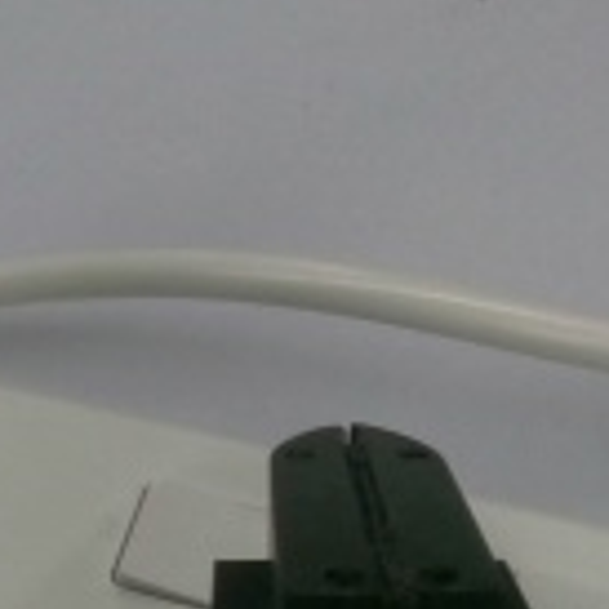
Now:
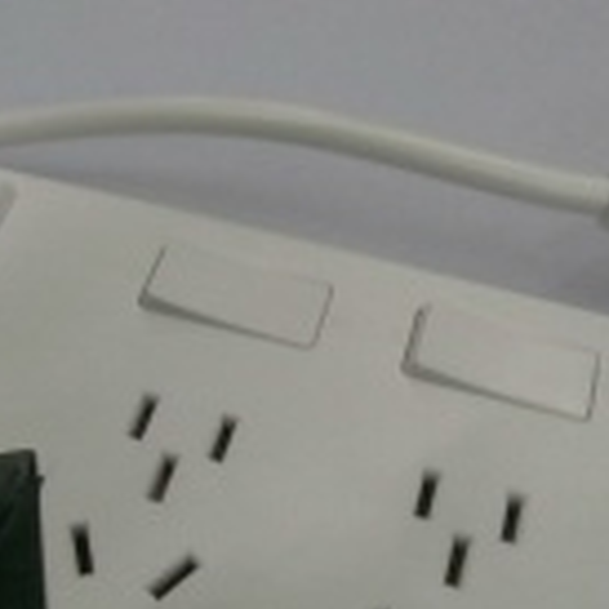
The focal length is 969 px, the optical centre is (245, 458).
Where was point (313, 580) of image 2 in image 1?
out of view
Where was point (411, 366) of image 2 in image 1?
out of view
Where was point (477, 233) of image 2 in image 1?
[567, 393]
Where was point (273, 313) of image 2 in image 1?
hidden
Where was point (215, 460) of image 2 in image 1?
out of view
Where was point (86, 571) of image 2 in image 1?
out of view
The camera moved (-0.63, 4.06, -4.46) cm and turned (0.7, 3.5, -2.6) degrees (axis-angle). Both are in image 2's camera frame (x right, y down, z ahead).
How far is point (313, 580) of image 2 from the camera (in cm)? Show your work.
Match in image 1: out of view, so can't triangulate
Depth ~ 13.6 cm
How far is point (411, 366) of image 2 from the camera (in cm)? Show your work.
Match in image 1: out of view, so can't triangulate
Depth ~ 15.2 cm
